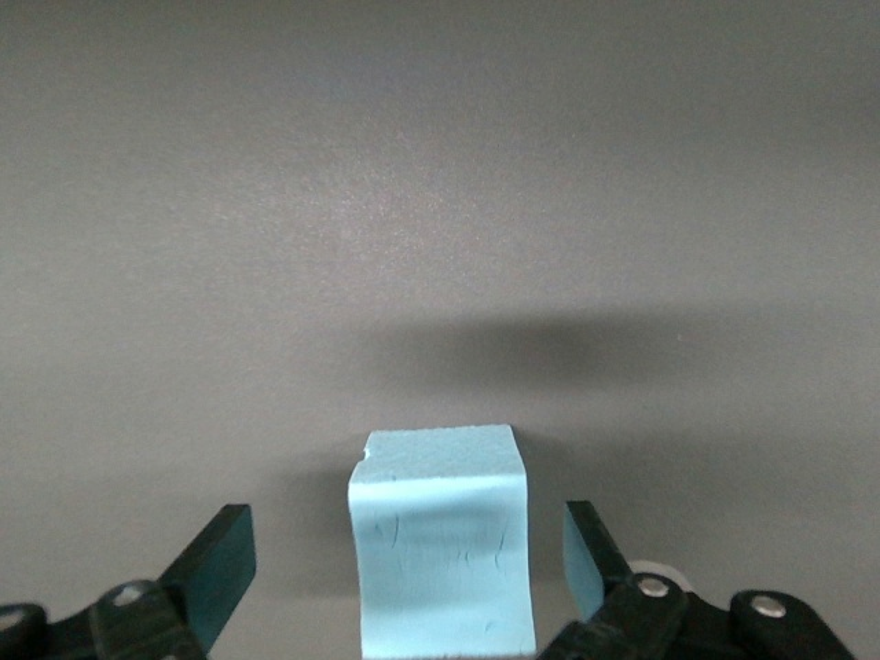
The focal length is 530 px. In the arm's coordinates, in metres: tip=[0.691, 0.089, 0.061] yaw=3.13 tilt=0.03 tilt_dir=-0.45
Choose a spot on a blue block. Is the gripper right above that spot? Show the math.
Blue block: at (440, 552)
Going straight down, the gripper lands at: (410, 537)
Error right in the image: about 0.009 m
Error up in the image: about -0.004 m
Image right, in the arm's axes = (cos(yaw), sin(yaw)) = (cos(3.13), sin(3.13)) = (-1.000, 0.012)
Image up, in the arm's axes = (-sin(yaw), cos(yaw)) = (-0.012, -1.000)
Move = error right * image right + error up * image up = 0.009 * (-1.000, 0.012) + (-0.004) * (-0.012, -1.000) = (-0.009, 0.004) m
Goal = tip + move = (0.691, 0.089) + (-0.009, 0.004) = (0.682, 0.093) m
Distance to move = sqrt((-0.009)^2 + 0.004^2) = 0.010 m
Lined up (within 0.02 m)? 0.010 < 0.02, so yes
